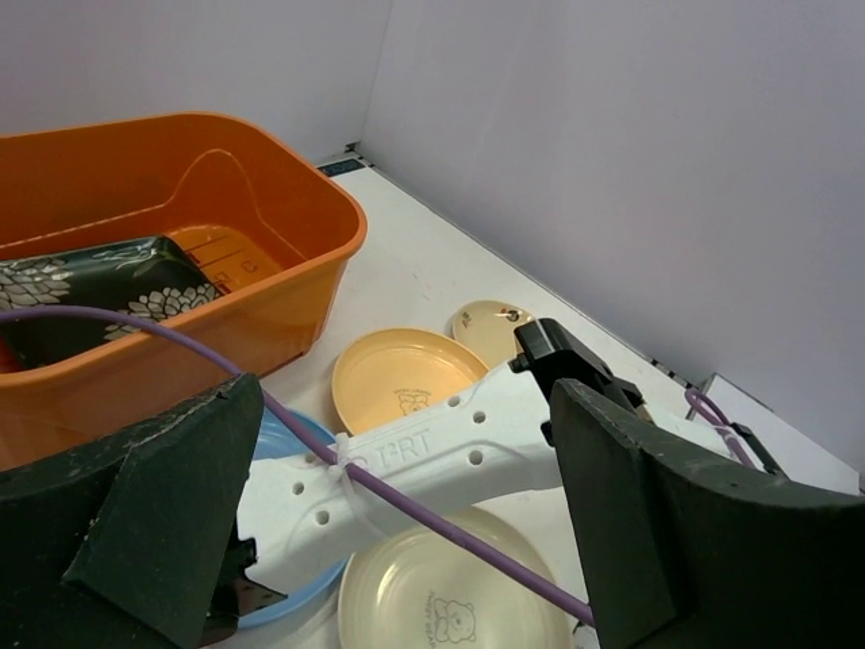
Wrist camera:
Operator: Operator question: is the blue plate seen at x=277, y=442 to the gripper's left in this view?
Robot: Yes
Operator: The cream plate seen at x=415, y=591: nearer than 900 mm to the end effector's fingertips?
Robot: Yes
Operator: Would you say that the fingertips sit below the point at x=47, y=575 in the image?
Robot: No.
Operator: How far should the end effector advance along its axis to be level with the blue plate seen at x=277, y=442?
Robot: 15.6 cm from the fingertips.
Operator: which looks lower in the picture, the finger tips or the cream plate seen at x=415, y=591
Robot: The cream plate seen at x=415, y=591 is lower in the picture.
